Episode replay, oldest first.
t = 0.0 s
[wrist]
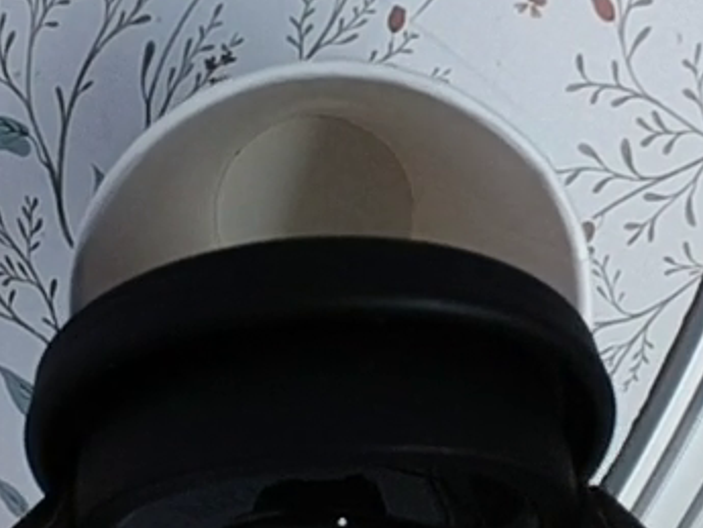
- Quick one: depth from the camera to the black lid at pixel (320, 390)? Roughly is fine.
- That's 69 millimetres.
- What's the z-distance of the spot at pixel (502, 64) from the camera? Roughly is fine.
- 210 millimetres or so.
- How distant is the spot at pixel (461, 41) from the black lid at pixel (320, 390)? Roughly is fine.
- It comes to 165 millimetres.
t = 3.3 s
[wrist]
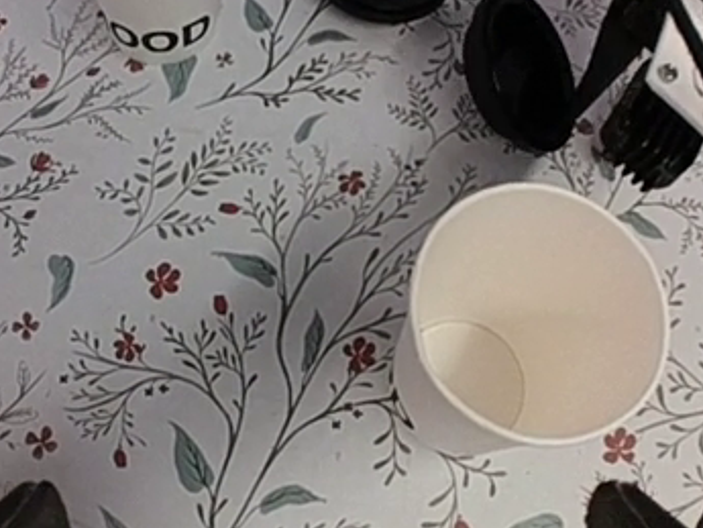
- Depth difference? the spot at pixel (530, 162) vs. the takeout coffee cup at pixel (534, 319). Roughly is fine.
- It's 76 millimetres farther away.
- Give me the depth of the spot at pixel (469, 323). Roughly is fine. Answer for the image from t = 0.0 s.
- Somewhere near 74 millimetres.
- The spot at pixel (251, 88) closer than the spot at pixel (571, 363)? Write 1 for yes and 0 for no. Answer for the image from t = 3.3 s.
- 0
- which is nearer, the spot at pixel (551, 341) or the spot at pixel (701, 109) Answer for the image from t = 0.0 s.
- The spot at pixel (551, 341) is nearer.
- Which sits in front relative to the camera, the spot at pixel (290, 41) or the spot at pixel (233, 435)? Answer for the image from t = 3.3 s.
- Closer: the spot at pixel (233, 435)
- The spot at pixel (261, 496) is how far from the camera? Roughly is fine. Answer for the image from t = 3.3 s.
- 282 millimetres.
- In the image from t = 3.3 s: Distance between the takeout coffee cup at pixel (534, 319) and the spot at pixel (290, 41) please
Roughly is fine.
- About 207 millimetres, straight-line.
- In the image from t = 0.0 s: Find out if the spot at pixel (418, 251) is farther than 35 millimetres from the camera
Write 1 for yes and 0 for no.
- 1
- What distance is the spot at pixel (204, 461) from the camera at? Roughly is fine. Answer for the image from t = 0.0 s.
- 68 millimetres or so.
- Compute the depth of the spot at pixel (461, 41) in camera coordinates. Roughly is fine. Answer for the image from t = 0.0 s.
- The depth is 207 millimetres.
